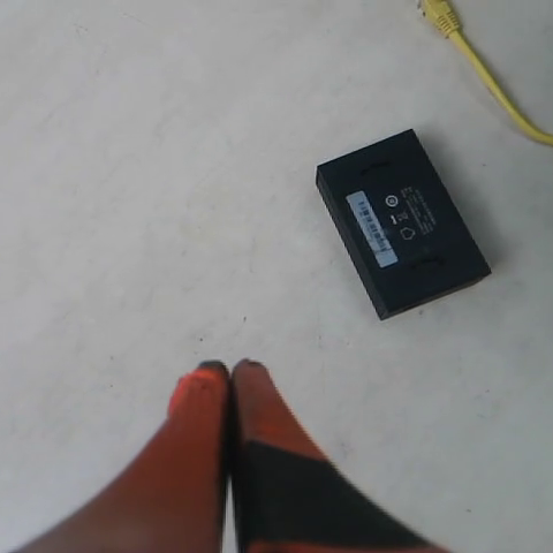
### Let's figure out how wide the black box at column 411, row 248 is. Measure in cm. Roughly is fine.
5

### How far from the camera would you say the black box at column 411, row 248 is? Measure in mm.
267

